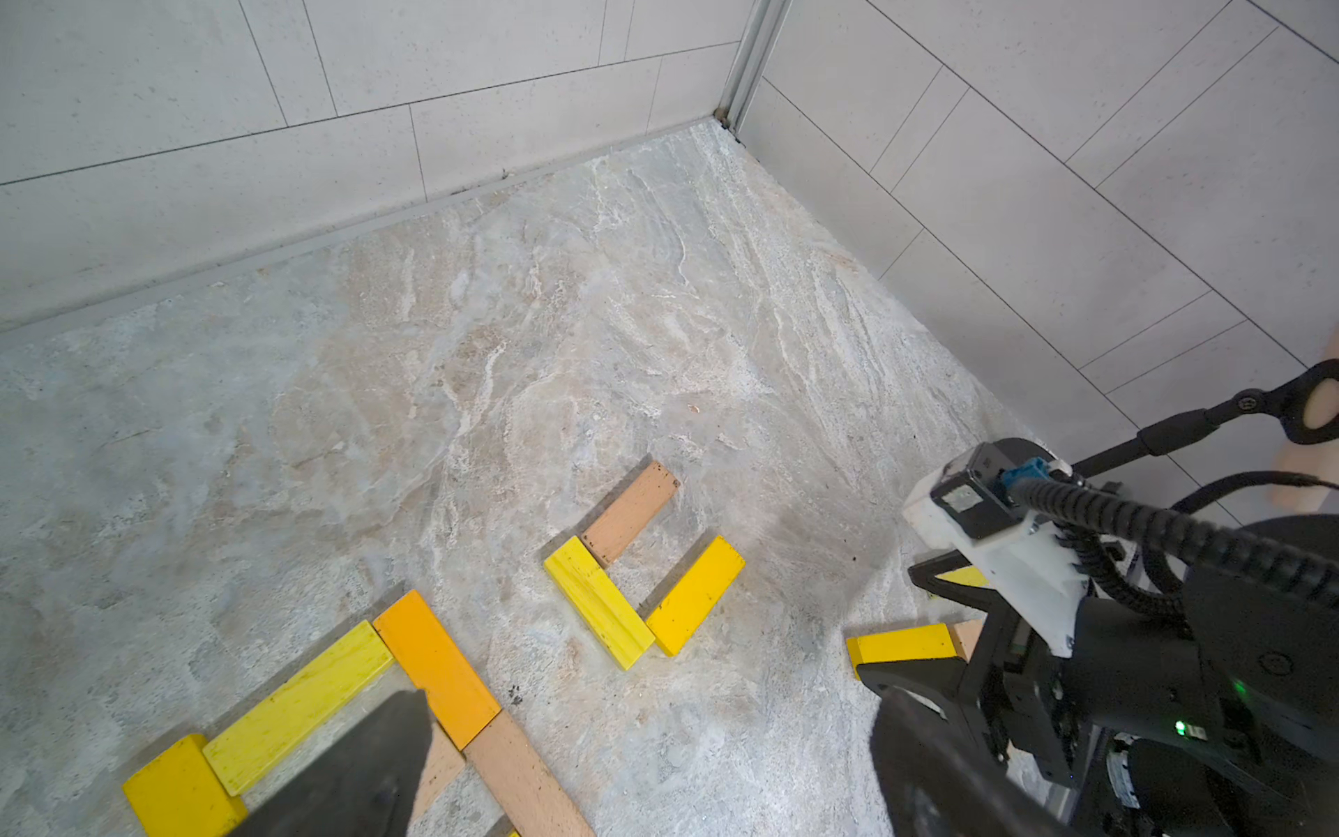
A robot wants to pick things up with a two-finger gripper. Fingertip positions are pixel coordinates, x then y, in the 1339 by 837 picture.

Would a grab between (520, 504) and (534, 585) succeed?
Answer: No

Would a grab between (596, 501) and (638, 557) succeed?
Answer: Yes

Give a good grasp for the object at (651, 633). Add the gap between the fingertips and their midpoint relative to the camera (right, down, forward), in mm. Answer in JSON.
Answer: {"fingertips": [[593, 503], [639, 557]], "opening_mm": 52, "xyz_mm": [-26, 65, 355]}

